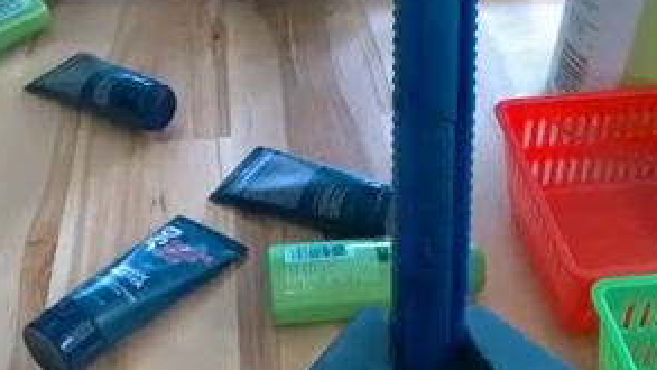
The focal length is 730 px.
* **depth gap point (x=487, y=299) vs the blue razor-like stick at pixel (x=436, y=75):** 248 millimeters
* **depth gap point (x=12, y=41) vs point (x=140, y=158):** 72 millimeters
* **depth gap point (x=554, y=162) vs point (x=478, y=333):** 278 millimeters
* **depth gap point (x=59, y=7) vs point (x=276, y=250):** 199 millimeters
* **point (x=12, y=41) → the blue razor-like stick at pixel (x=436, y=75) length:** 458 millimeters
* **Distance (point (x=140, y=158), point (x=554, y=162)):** 223 millimeters
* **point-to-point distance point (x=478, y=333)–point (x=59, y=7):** 500 millimeters
